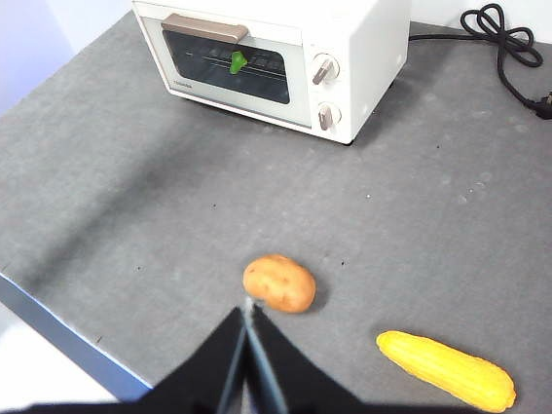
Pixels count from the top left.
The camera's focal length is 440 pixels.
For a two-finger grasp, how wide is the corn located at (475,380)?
4.1 cm

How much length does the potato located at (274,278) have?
8.7 cm

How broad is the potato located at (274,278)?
6.0 cm

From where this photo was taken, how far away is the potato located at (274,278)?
50.9 cm

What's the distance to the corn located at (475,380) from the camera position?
42.4 cm

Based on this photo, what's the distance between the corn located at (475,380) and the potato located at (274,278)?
22.5 cm

